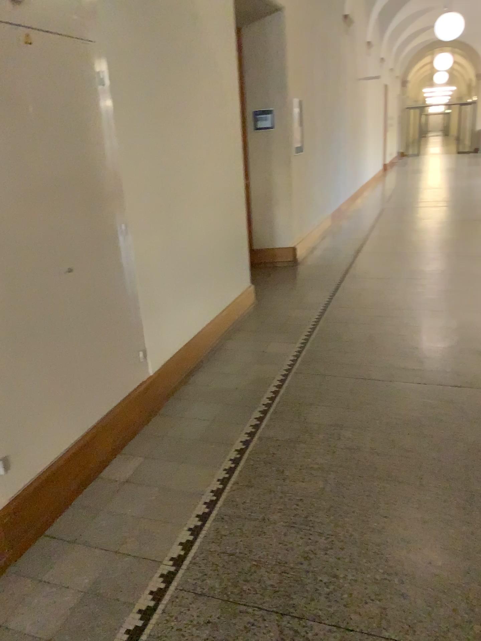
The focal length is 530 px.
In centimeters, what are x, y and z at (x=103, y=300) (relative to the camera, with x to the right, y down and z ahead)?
(-66, -6, 256)

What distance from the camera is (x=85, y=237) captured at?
240 centimetres

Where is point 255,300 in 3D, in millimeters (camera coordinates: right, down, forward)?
(150, -121, 4930)

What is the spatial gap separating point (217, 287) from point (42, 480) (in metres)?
2.08

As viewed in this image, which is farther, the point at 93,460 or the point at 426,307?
the point at 426,307

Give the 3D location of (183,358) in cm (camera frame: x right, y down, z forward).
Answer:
(-36, 28, 338)

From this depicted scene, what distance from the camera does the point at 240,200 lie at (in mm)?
4305

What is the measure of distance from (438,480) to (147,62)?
8.26 feet

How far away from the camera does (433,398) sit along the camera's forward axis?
304cm

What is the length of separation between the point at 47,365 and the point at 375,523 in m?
1.47

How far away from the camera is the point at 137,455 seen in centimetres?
266

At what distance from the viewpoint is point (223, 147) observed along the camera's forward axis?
3.92 meters

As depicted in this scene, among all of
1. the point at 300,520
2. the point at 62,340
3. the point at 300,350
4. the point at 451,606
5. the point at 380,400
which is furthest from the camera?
the point at 300,350

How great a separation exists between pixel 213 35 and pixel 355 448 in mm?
2851

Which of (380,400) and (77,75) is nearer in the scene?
(77,75)

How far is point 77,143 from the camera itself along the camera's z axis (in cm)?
231

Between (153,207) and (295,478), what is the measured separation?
1625 mm

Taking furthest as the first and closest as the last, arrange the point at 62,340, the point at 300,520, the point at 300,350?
the point at 300,350 > the point at 62,340 > the point at 300,520

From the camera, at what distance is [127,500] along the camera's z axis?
7.62 feet

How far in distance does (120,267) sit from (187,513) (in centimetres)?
123

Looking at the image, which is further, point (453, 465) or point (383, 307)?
point (383, 307)

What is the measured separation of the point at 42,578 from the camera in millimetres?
1936

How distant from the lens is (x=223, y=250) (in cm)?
400
